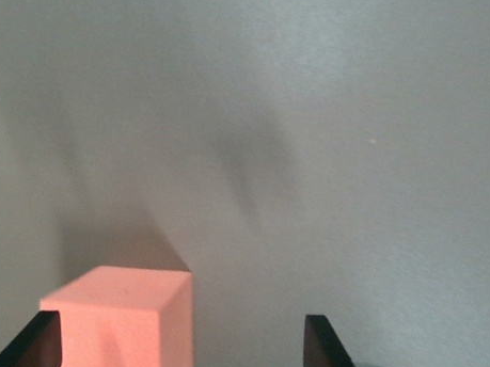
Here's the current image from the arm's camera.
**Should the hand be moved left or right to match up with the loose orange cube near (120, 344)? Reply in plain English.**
To center on the loose orange cube near (120, 344), the arm must translate left.

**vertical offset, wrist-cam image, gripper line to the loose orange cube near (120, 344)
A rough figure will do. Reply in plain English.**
In the gripper frame, the vertical correction needed to align with the loose orange cube near (120, 344) is 14 millimetres down.

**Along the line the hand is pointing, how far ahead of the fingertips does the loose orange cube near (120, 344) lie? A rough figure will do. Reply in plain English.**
The approach-axis offset between the TCP and the loose orange cube near (120, 344) is 20 millimetres.

